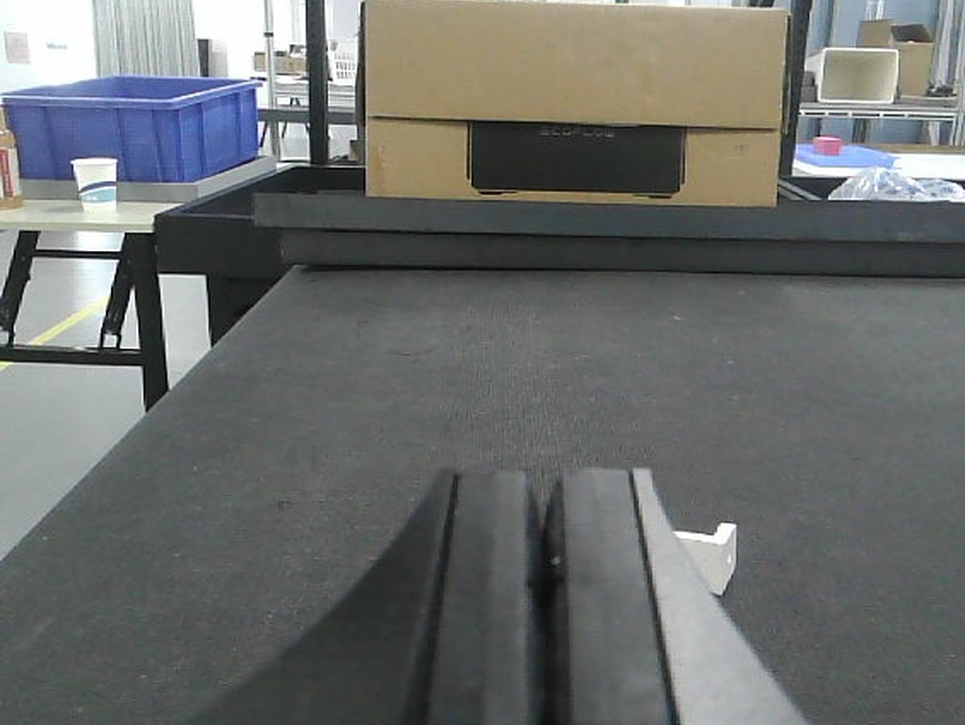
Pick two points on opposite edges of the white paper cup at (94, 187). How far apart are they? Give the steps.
True size ~ 8.4 cm
Endpoints: (94, 158), (94, 211)
Size in the image = 211 - 158 = 53 px
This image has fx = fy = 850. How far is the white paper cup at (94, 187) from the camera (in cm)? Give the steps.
Depth = focal length * true size / size in the image = 850 * 8.4 / 53 = 134.7 cm
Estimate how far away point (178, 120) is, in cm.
142.9
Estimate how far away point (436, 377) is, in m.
0.64
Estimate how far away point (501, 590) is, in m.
0.08
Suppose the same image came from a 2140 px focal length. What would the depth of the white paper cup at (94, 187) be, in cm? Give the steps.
Depth = focal length * true size / size in the image = 2140 * 8.4 / 53 = 339.2 cm
